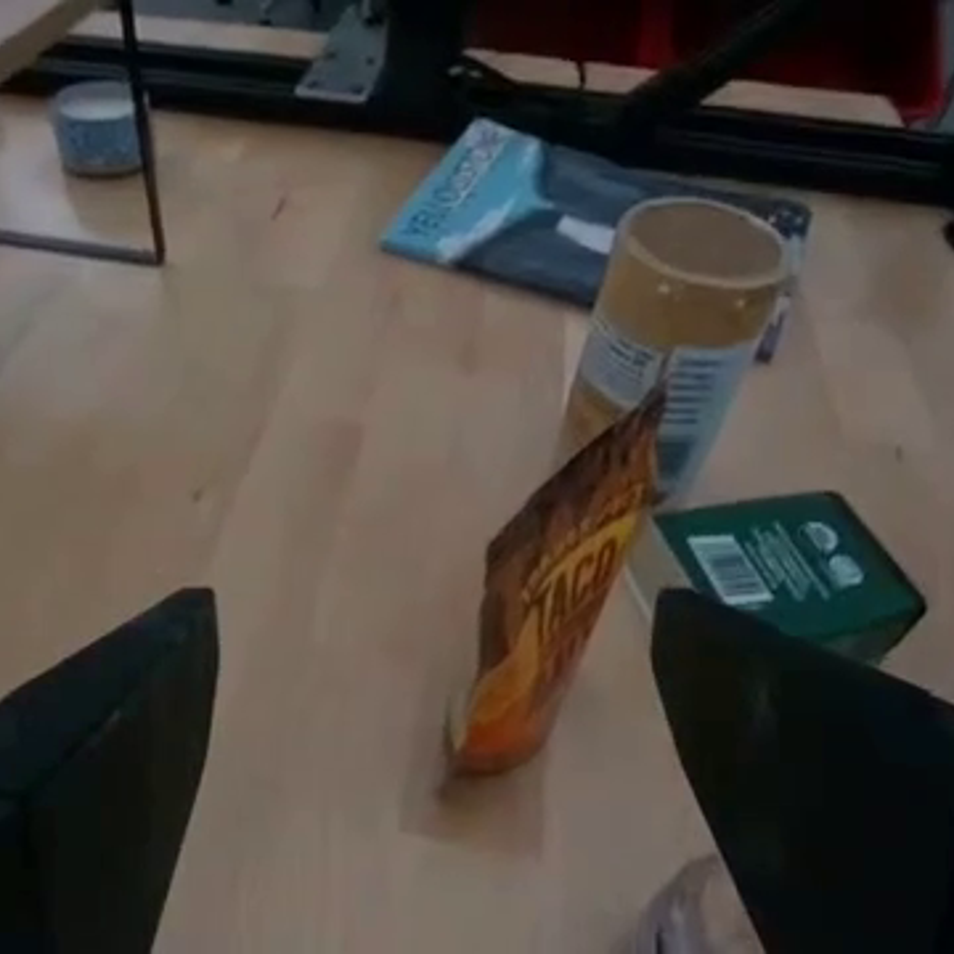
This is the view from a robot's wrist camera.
the tan-lidded jar side-to-side offset from the jaws: Right by 9.3 cm.
the green tin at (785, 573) side-to-side offset from the jaws: Right by 13.5 cm.
the amber packet lateral position vs fingertips: Right by 3.9 cm.
the tan-lidded jar vertical offset from gripper line, gripper frame: Up by 1.3 cm.
forward gap from the gripper tips along the gripper's pointing direction to the tan-lidded jar: 18.6 cm.
the amber packet forward distance from tips along the gripper's pointing direction: 9.9 cm.
